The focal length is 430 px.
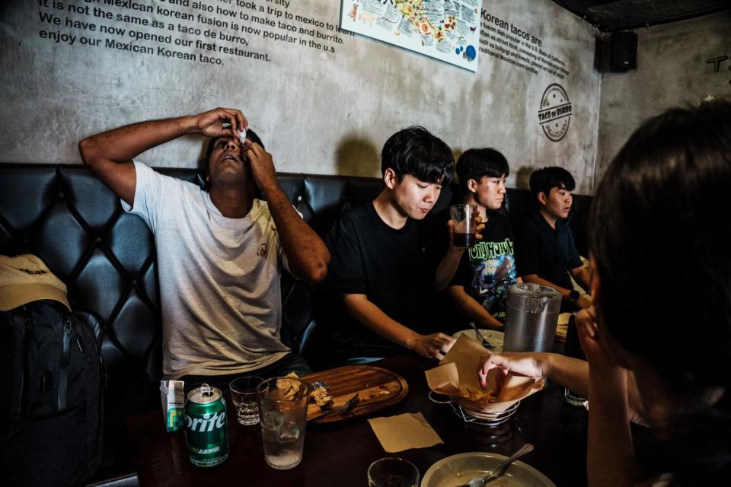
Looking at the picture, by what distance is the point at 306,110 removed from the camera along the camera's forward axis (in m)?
2.26

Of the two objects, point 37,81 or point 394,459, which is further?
point 37,81

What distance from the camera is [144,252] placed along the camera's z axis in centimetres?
171

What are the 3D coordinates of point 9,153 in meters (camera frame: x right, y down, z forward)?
(-1.32, -0.34, 1.59)

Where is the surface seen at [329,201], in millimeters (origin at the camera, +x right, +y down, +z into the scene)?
(-181, -212, 2143)

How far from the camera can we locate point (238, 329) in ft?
5.74

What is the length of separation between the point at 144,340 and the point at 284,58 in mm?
1467

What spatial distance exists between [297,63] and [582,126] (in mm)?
3092

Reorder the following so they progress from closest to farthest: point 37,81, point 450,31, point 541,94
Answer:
point 37,81 < point 450,31 < point 541,94

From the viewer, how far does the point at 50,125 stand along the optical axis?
64.7 inches

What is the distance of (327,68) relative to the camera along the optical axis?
2303 millimetres

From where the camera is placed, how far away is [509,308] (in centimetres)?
124

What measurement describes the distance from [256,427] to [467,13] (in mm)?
2852

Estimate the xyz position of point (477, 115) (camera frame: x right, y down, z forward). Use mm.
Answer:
(821, -938, 3123)

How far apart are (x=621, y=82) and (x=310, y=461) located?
4.56 m

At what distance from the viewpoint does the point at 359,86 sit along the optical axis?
2.44 meters

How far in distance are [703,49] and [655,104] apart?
1.74 ft

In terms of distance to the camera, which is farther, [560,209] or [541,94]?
[541,94]

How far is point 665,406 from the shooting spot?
22.3 inches

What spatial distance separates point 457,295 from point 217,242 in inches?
45.9

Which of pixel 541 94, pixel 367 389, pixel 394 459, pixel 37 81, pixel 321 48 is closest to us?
pixel 394 459

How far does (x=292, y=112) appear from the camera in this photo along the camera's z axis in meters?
2.21

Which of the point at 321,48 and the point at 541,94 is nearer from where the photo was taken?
the point at 321,48
